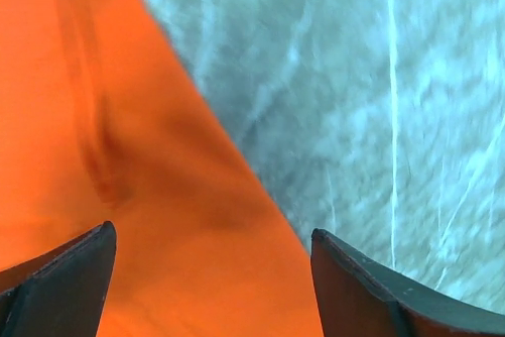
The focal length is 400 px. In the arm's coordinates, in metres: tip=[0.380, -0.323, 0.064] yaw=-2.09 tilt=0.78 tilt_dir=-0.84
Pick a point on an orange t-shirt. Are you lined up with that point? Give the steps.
Orange t-shirt: at (59, 120)
Going straight down, the gripper lands at: (189, 213)
Gap right in the picture ≈ -0.056 m
Gap up in the picture ≈ 0.043 m
Picture right, in the arm's axes = (cos(yaw), sin(yaw)) = (cos(-2.09), sin(-2.09)) = (-0.496, -0.868)
Picture up, in the arm's axes = (-sin(yaw), cos(yaw)) = (0.868, -0.496)
Move = gap right · picture right + gap up · picture up = -0.056 · (-0.496, -0.868) + 0.043 · (0.868, -0.496) = (0.065, 0.027) m
Goal = tip + move = (0.380, -0.323) + (0.065, 0.027) = (0.445, -0.296) m
Length of the move = √(0.065² + 0.027²) = 0.070 m
Lined up (within 0.02 m)? 0.070 ≥ 0.02, so no
